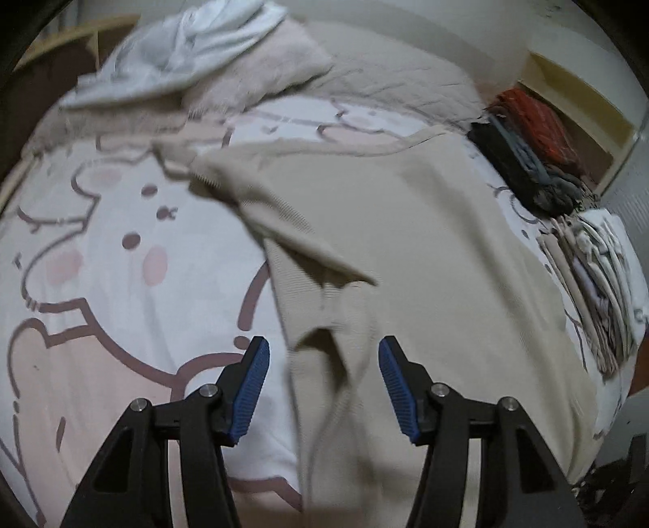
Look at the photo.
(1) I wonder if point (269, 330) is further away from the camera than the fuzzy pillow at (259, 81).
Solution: No.
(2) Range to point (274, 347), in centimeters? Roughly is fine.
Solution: I'd estimate 18cm.
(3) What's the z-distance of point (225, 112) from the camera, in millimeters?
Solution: About 364mm from the camera.
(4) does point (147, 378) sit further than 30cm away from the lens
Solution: No.
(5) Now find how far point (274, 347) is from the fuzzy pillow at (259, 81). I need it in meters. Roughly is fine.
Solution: They're about 0.49m apart.
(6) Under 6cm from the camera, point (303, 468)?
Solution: No.
